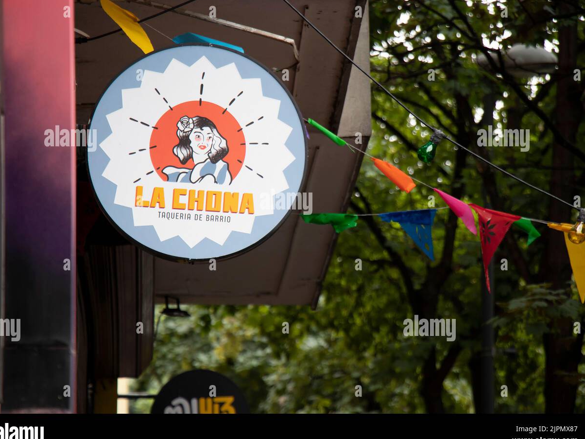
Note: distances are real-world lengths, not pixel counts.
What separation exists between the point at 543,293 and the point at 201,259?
5.31 m

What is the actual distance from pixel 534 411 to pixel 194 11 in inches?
410

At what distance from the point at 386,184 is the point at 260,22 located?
853 centimetres

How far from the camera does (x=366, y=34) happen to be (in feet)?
25.3

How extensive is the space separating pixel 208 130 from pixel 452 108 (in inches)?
369

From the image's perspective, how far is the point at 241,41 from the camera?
247 inches

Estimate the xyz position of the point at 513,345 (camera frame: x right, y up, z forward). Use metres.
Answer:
(3.48, -1.98, 13.67)

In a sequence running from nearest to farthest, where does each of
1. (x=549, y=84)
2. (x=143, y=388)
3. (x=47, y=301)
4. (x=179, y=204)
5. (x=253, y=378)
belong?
(x=47, y=301)
(x=179, y=204)
(x=549, y=84)
(x=253, y=378)
(x=143, y=388)

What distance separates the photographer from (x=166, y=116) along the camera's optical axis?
4.67m

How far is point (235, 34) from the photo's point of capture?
6.18 meters

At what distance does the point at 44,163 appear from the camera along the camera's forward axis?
3.69 m

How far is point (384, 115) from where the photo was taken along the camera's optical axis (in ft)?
47.4

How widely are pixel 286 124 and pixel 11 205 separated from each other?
1.69 meters

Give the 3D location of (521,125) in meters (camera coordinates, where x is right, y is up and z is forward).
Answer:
(3.33, 1.37, 12.69)

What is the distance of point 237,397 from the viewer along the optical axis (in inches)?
448

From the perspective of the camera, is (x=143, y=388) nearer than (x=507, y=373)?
No

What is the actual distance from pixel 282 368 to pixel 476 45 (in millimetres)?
10816

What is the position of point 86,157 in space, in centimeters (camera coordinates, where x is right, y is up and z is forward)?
(-111, 33, 468)

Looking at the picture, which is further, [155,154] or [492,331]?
[492,331]

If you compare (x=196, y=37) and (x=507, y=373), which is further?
(x=507, y=373)

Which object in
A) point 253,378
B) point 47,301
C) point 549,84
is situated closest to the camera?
point 47,301

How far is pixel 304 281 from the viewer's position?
10.8m
